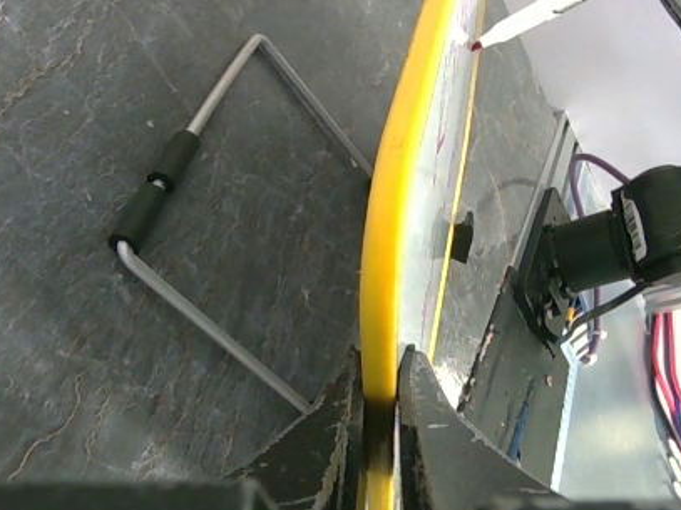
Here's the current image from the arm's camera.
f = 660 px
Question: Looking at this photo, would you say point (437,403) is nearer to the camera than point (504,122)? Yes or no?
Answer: yes

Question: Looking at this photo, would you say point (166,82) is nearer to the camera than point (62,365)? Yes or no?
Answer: no

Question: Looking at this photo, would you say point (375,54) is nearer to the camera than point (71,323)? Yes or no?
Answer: no

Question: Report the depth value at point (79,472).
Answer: roughly 7.5 inches

